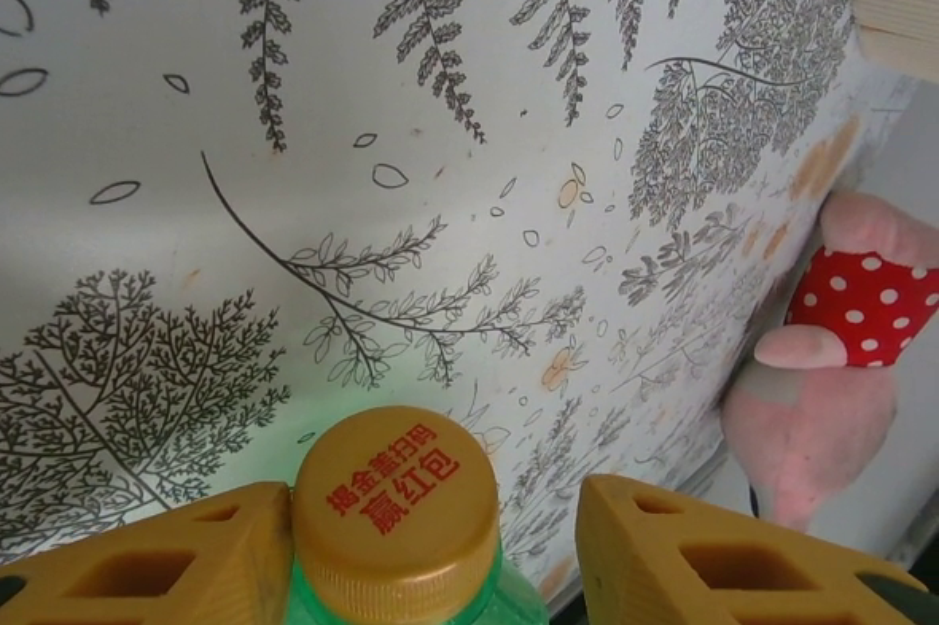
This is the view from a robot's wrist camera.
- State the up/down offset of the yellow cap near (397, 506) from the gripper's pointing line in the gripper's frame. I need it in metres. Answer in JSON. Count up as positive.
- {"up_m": 0.011}
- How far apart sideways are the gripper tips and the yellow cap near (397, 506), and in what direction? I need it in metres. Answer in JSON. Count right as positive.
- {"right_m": -0.005}
